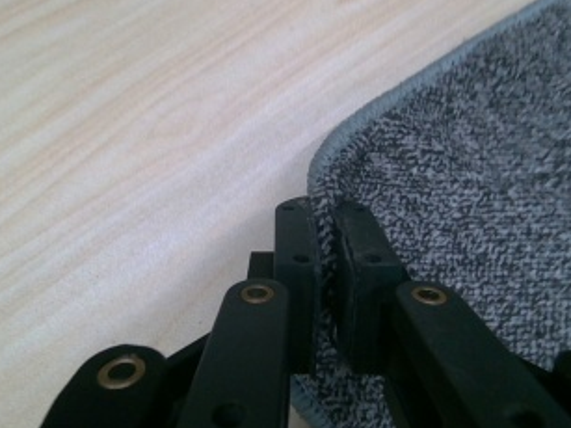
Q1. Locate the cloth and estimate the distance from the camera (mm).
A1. (523, 175), 104 millimeters

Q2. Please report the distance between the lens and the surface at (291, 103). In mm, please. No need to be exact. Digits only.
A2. 137

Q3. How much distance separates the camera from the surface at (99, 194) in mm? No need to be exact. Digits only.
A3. 129

